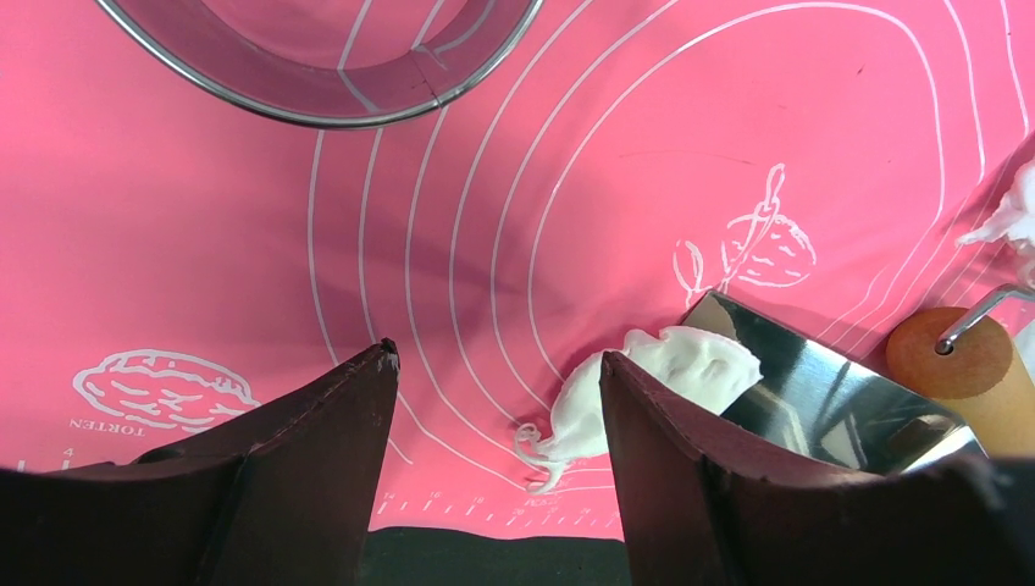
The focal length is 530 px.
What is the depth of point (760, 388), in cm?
18.5
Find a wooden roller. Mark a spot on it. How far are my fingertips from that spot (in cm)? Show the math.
Where the fingertips would meet: at (496, 359), depth ≈ 14.9 cm
Wooden roller: at (975, 379), depth ≈ 19.6 cm
Forward = object depth − fingertip depth = 19.6 − 14.9 = 4.7 cm
Right of the fingertips ≈ 17.8 cm
Down from the fingertips ≈ 1.3 cm
Total distance = √(forward² + right² + down²) = √(4.7² + 17.8² + 1.3²) = 18.5 cm
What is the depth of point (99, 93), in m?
0.10
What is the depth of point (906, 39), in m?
0.14
